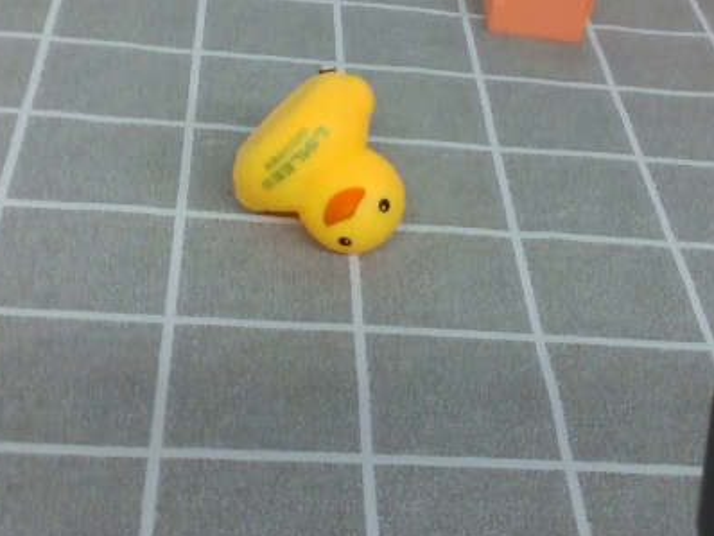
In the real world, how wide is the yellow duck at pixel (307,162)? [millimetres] About 46 millimetres, judging by the image.
